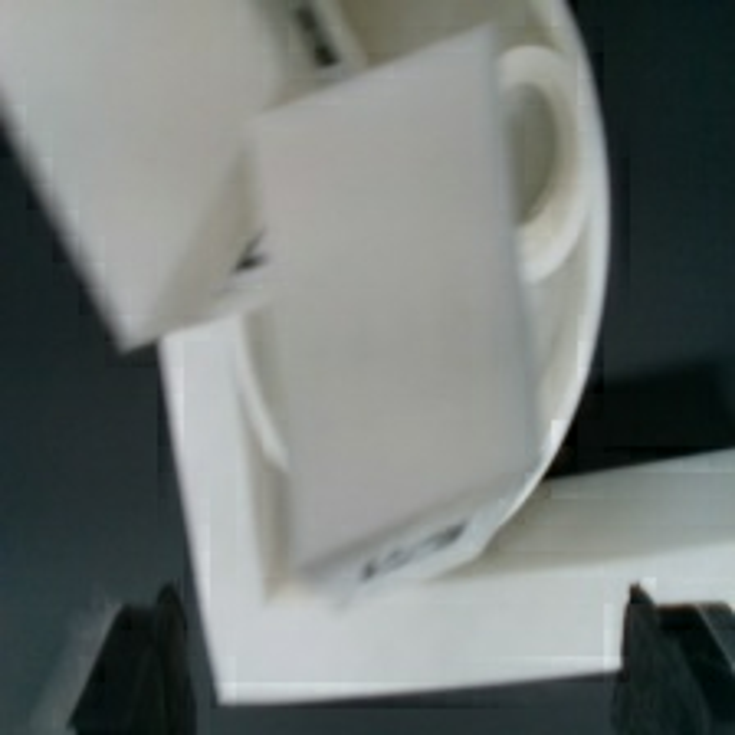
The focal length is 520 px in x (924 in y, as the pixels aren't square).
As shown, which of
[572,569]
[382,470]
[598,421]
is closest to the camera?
[382,470]

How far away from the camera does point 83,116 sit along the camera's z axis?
76 mm

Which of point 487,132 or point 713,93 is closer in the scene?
point 487,132

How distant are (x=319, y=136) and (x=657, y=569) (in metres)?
0.120

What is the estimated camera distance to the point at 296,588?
163 millimetres

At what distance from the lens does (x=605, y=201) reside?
0.435 ft

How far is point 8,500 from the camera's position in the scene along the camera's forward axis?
201 millimetres

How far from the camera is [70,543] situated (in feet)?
0.659

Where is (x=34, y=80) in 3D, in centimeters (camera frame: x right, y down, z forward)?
(-5.0, -2.3, 7.6)

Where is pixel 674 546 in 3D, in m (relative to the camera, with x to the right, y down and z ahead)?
(0.082, 0.028, 0.142)

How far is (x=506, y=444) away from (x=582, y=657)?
3.77 inches

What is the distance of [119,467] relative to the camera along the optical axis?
19.2cm

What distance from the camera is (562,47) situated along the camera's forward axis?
13.0 centimetres

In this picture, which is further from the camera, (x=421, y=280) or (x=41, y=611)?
(x=41, y=611)

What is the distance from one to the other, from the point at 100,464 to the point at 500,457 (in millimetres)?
170

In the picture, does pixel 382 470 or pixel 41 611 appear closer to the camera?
pixel 382 470

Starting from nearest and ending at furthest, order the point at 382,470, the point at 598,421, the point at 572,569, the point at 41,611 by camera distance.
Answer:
the point at 382,470, the point at 572,569, the point at 598,421, the point at 41,611

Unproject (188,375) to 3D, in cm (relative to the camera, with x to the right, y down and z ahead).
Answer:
(-5.3, 0.2, 15.1)

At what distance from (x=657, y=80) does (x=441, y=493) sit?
117mm

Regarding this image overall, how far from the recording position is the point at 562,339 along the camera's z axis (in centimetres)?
14.3

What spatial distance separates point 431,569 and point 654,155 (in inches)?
3.67

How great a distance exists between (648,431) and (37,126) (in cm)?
16.6

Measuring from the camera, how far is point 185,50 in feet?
0.239
